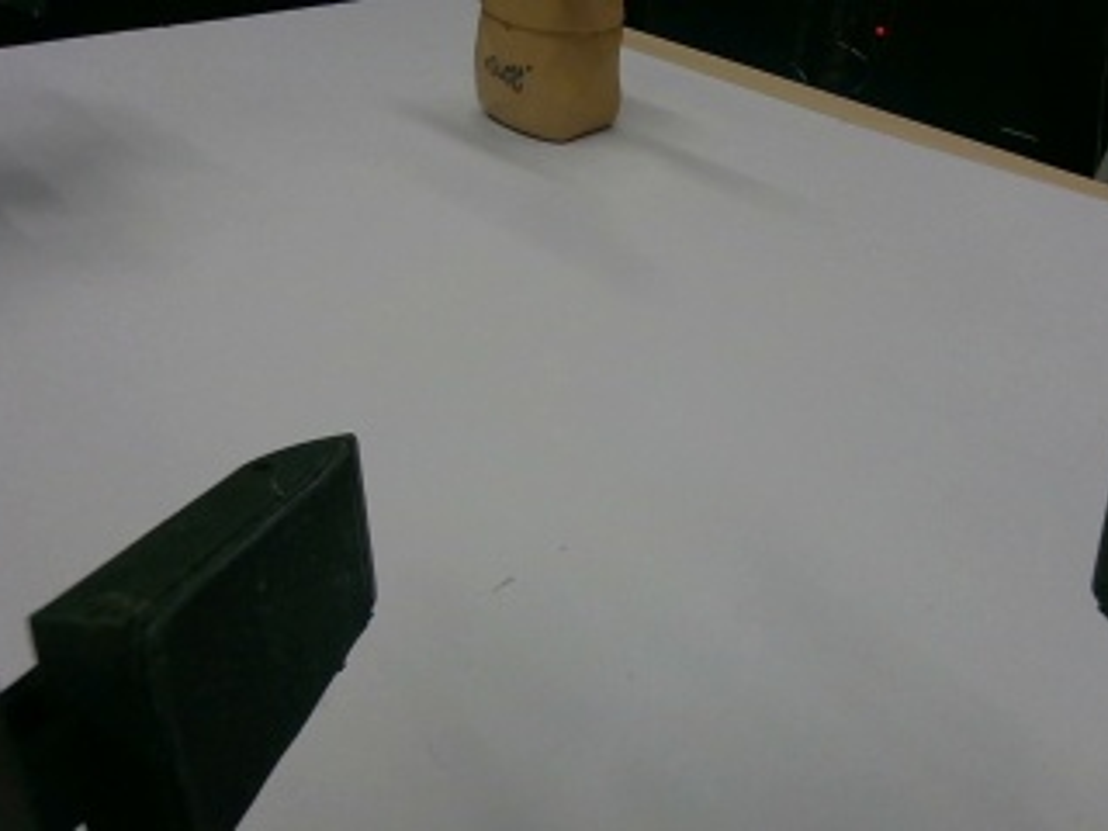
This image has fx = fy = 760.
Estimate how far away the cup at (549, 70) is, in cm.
42.8
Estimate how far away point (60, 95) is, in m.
0.417
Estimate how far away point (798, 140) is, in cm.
44.7
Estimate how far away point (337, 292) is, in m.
0.292
